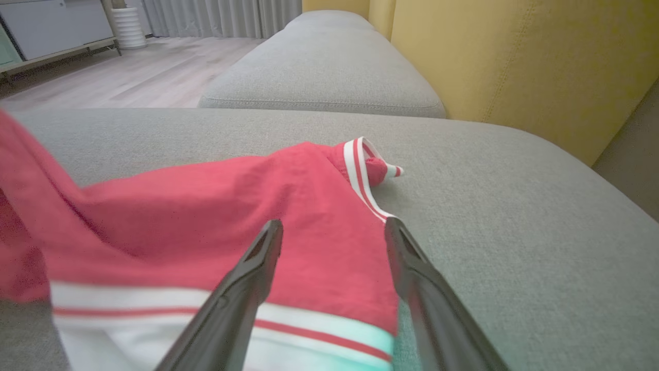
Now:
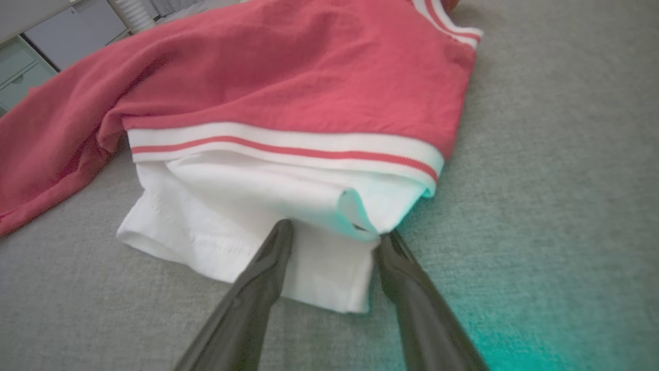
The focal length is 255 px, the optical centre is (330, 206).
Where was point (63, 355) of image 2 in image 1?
out of view
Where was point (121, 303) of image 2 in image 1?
out of view
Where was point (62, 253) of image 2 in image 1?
out of view
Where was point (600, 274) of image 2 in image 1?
out of view
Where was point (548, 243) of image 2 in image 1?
out of view
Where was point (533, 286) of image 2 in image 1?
out of view
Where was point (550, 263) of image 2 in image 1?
out of view
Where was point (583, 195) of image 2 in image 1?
out of view
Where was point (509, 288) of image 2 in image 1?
out of view
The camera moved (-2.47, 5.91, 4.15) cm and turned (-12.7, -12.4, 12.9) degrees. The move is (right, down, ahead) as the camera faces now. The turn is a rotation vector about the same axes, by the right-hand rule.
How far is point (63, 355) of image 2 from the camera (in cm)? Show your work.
In image 1: out of view, so can't triangulate
Depth by eye: about 11.2 cm
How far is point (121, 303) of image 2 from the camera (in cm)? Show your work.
In image 1: out of view, so can't triangulate
Depth by eye: about 11.5 cm
